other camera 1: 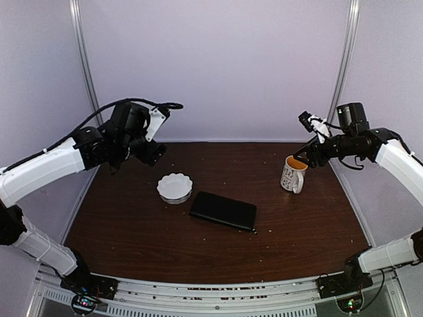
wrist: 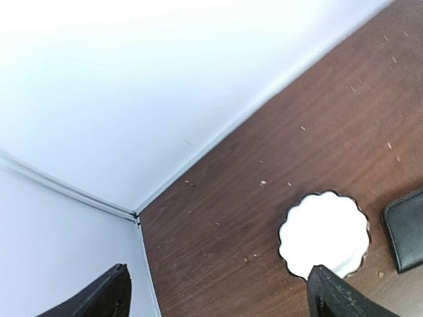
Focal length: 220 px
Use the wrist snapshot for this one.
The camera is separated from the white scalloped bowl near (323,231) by 0.288 metres.
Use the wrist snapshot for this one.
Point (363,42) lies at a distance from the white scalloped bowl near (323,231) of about 0.478 metres.
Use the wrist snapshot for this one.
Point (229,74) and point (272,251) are 0.378 metres apart.
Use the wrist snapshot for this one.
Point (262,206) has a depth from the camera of 0.416 metres.
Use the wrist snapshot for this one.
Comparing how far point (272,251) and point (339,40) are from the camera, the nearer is point (272,251).
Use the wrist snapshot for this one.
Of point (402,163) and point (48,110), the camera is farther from point (48,110).
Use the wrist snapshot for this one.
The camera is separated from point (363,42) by 0.422 metres.
